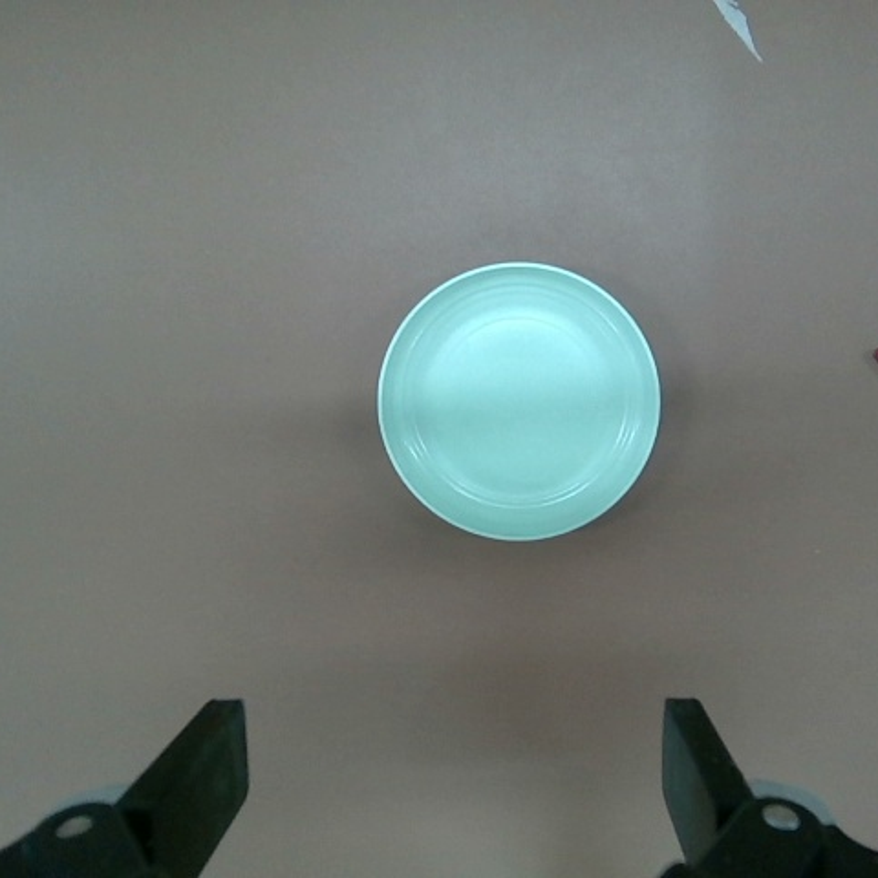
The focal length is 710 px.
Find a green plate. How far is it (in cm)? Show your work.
Position in the image: (518, 401)
Edges: (377, 402), (659, 402)
Size in pixels = 659 − 377 = 282 px
Physical size ≈ 19.8 cm
Distance = focal length × physical size ÷ size in pixels = 710 × 19.8 ÷ 282 = 49.9 cm
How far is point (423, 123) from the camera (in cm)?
47.9
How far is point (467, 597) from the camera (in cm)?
55.4
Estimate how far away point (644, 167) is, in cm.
48.1
